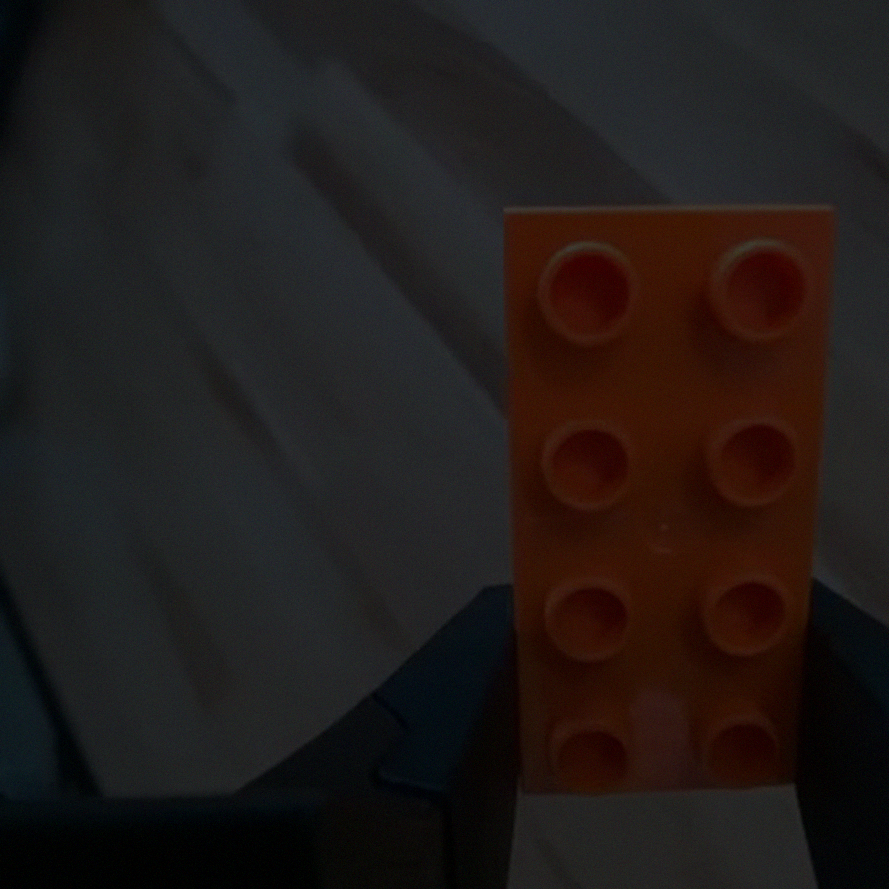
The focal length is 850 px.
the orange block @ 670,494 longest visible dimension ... 6.1 cm
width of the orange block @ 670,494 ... 3.1 cm
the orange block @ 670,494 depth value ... 8.5 cm
